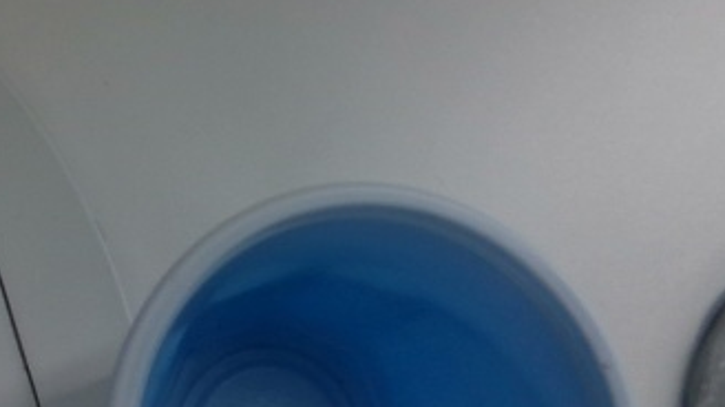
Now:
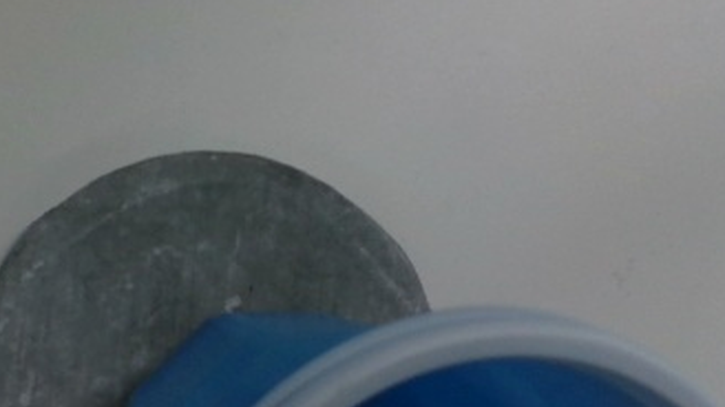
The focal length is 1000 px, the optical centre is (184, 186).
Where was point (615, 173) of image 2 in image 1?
out of view
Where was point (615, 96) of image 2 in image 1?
out of view
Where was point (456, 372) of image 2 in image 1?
out of view
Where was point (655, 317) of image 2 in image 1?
out of view
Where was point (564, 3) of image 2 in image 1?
out of view
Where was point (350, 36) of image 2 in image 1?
out of view
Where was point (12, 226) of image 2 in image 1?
out of view
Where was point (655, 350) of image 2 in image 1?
out of view
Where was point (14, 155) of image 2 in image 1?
out of view
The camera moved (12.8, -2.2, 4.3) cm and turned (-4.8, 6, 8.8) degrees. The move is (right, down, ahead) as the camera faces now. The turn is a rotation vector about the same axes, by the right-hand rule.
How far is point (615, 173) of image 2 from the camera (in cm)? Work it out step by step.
In image 1: out of view, so can't triangulate
Estimated depth ≈ 19.2 cm
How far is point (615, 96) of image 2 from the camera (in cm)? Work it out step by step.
In image 1: out of view, so can't triangulate
Estimated depth ≈ 19.3 cm
